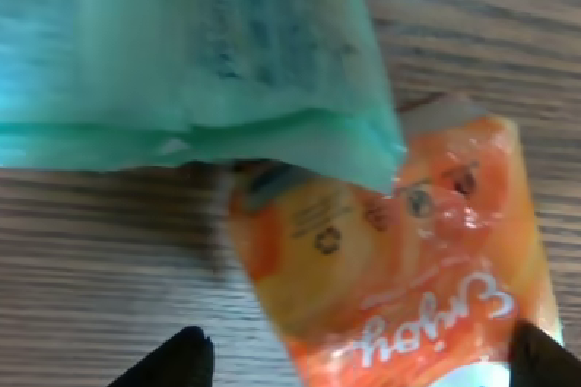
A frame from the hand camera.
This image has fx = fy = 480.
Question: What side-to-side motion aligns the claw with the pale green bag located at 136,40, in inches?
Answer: Left by 1.1 inches

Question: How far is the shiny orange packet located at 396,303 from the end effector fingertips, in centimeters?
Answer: 2.4 centimeters

